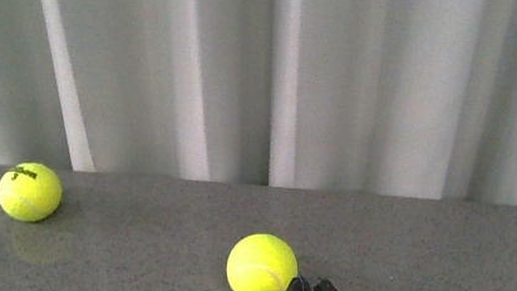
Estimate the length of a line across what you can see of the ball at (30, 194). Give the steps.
Actual size ≈ 6.7 cm
Endpoints: (30, 163), (30, 221)
Size in the image = 221 − 163 = 58 px
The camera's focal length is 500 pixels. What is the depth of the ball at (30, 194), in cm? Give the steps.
Distance = focal length × actual size ÷ size in the image = 500 × 6.7 ÷ 58 = 57.8 cm
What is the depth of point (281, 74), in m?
0.603
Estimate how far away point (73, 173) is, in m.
0.693
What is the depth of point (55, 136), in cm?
71.4
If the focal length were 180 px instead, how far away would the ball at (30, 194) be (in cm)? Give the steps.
Distance = focal length × actual size ÷ size in the image = 180 × 6.7 ÷ 58 = 20.8 cm
